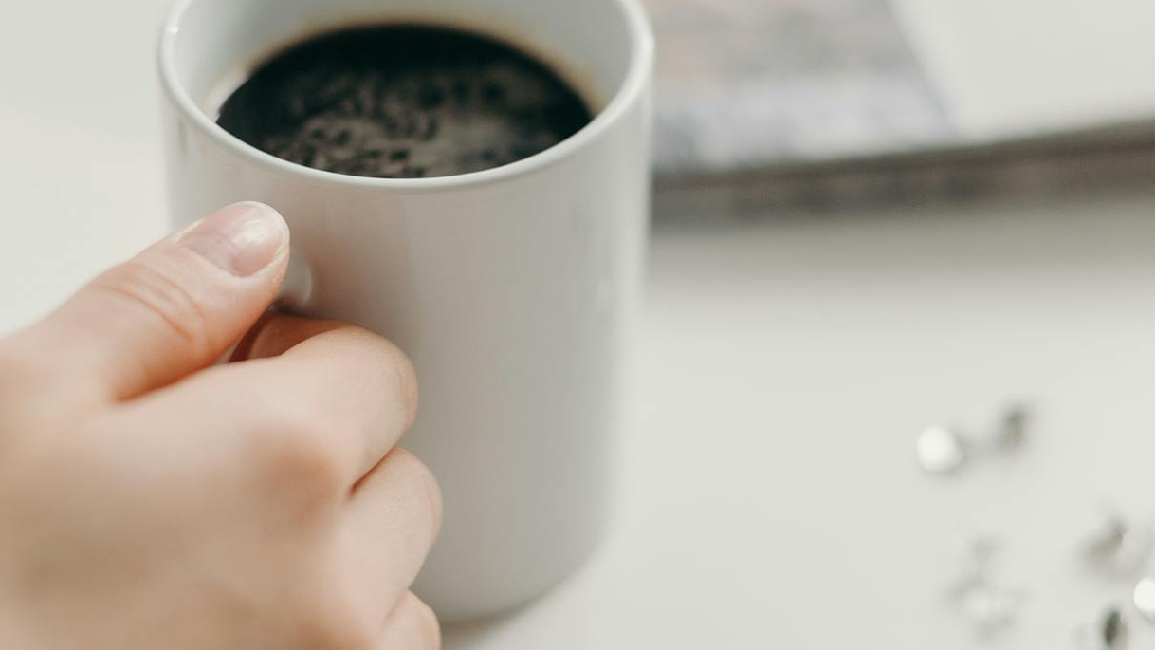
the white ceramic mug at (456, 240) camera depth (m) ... 0.395
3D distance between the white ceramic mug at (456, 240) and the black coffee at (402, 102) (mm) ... 60
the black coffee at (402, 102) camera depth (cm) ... 45.0
